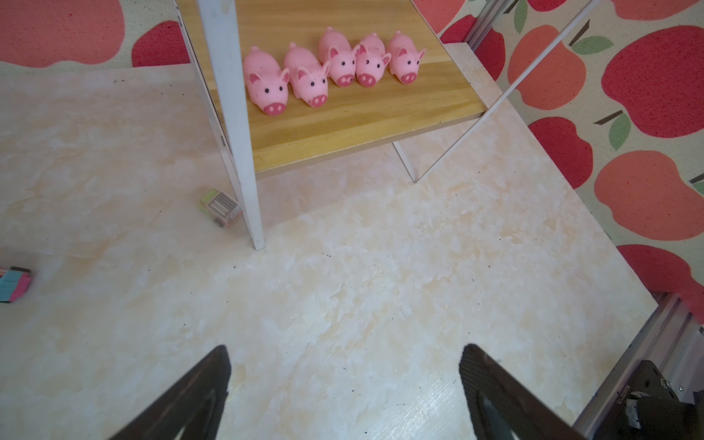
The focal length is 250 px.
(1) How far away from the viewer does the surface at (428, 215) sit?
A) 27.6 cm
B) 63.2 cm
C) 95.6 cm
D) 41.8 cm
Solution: D)
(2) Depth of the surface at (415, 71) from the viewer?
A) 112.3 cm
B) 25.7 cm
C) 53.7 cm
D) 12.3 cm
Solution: B)
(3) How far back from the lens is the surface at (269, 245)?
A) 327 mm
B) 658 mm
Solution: A)
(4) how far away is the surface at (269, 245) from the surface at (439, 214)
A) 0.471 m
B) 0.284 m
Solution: B)
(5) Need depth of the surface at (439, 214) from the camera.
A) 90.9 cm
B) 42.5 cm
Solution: B)
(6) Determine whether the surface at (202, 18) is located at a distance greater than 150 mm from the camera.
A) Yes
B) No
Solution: B)
